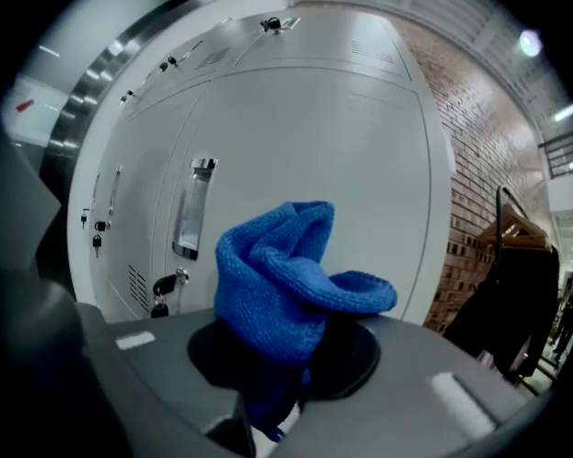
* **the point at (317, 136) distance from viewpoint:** 10 centimeters.
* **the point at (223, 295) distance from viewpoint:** 6 centimeters.
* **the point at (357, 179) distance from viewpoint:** 10 centimeters.
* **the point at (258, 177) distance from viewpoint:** 11 centimeters.
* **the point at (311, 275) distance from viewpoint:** 7 centimeters.
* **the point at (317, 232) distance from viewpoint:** 8 centimeters.
